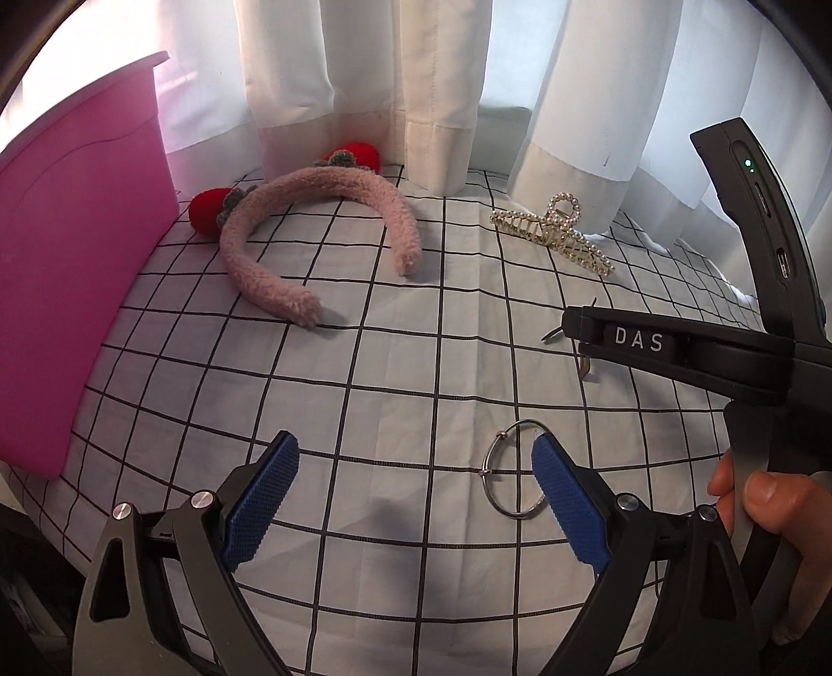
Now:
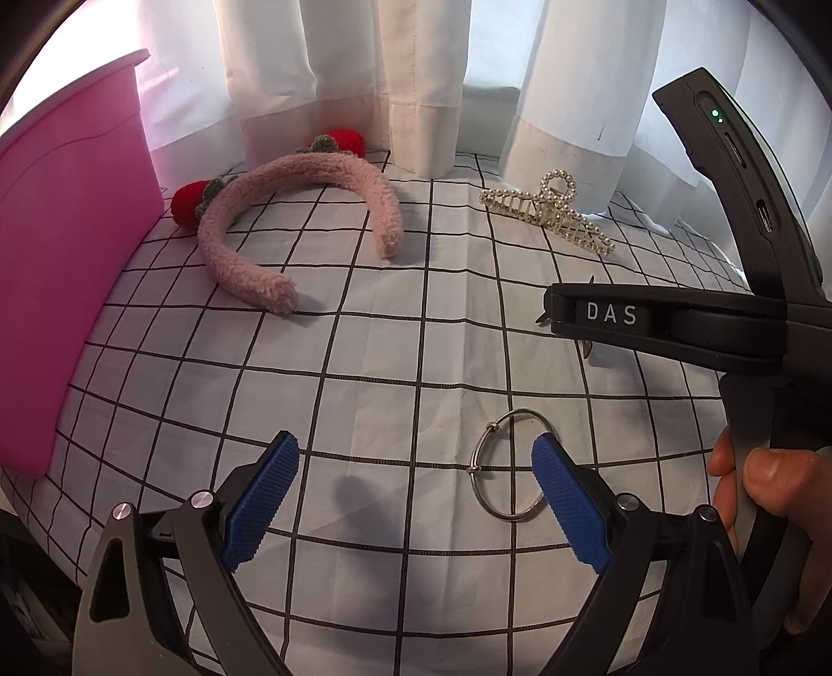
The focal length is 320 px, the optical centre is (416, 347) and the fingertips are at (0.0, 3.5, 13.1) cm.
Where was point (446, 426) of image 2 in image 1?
[461, 434]
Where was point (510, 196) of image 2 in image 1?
[519, 218]
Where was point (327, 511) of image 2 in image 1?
[354, 510]
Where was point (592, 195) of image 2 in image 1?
[596, 218]
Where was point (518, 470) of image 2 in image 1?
[523, 474]
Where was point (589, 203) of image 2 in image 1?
[592, 224]
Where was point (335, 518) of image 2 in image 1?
[361, 516]
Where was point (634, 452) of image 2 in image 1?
[626, 459]
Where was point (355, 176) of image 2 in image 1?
[372, 192]
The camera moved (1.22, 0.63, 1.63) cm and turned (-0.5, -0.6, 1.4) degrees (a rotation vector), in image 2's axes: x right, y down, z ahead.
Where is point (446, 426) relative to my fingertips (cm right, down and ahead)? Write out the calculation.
In image 1: (461, 434)
Lens distortion: small
Without the rotation = (461, 434) rotated by (0.5, 0.6, -1.4) degrees = (466, 430)
Disparity in x = 466 - 446 = 20 px
Pixels from centre = 466 - 416 = 50 px
Depth = (focal length · move right - pixels from centre · move ahead) / disparity = (320 · 1.22 - 50 · 1.63) / 20 = (390.4 - 81.5) / 20 = 308.9 / 20 = 15.4 cm
Right of the camera = (x - centre x) · depth / focal length = (446 - 416) · 15.4 / 320 = 1.4 cm
Down from the camera = (y - centre y) · depth / focal length = (426 - 347) · 15.4 / 320 = 3.8 cm
From the fingertips = (right, down, depth) - fingertips = (1.4, 3.8, 15.4) - (0.0, 3.5, 13.1) = (1.4, 0.3, 2.3) cm
Between the fingers? no
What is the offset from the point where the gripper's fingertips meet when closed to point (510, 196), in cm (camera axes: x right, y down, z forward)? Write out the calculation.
In image 1: (519, 218)
Lens distortion: too large to triangulate
Depth by eye ≈ 22.2 cm
Right of the camera ≈ 7.4 cm
Down from the camera ≈ -11.7 cm
From the fingertips = (right, down, depth) - fingertips = (7.4, -11.7, 22.2) - (0.0, 3.5, 13.1) = (7.4, -15.2, 9.1) cm
Between the fingers? no
